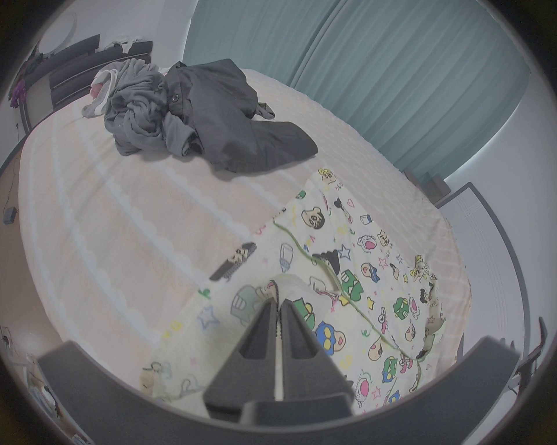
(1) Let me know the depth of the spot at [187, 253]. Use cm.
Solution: About 14.8 cm.
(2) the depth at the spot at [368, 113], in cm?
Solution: Roughly 100.7 cm from the viewpoint.
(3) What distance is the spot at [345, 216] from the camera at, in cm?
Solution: About 28.1 cm from the camera.
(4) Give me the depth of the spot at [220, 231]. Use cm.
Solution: About 17.8 cm from the camera.
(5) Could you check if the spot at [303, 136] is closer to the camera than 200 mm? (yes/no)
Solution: no
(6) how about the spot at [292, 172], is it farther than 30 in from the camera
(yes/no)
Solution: no
